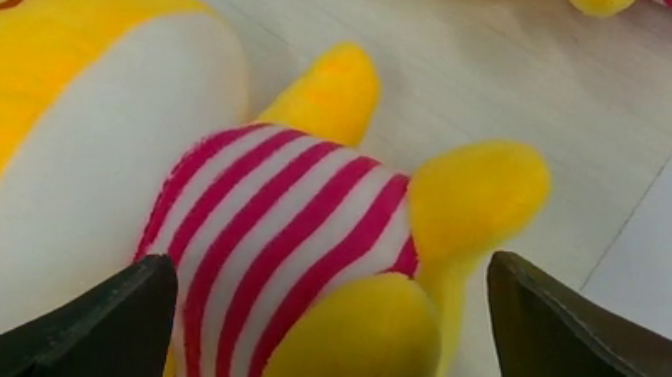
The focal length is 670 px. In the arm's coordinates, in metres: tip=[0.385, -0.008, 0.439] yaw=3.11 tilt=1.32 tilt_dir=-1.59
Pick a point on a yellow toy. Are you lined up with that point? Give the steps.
Yellow toy: pixel (65, 138)
Spot straight below the gripper: (329, 277)
Gap right in the picture ≈ -0.062 m
Gap up in the picture ≈ 0.032 m
Picture right, in the arm's axes = (cos(yaw), sin(yaw)) = (cos(3.11), sin(3.11)) = (-1.000, 0.032)
Picture up, in the arm's axes = (-sin(yaw), cos(yaw)) = (-0.032, -1.000)
Move = gap right × picture right + gap up × picture up = -0.062 × (-1.000, 0.032) + 0.032 × (-0.032, -1.000) = (0.061, -0.034) m
Goal = tip + move = (0.385, -0.008) + (0.061, -0.034) = (0.446, -0.042) m
Distance to move = √(0.061² + (-0.034)²) = 0.070 m
Lined up (within 0.02 m)? 0.070 ≥ 0.02, so no
